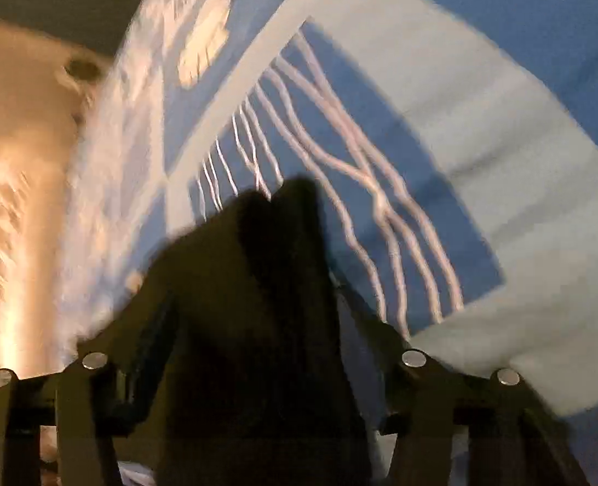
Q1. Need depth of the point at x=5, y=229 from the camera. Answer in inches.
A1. 49 in

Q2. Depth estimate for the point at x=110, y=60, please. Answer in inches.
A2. 96 in

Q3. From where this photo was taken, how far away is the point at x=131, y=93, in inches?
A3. 21 in

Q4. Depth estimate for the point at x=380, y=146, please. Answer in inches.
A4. 4 in

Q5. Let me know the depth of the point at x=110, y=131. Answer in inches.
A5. 25 in

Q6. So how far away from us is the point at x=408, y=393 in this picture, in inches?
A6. 3 in

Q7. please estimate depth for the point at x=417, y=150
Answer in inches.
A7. 4 in

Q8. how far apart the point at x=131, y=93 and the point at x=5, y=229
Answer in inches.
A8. 56 in

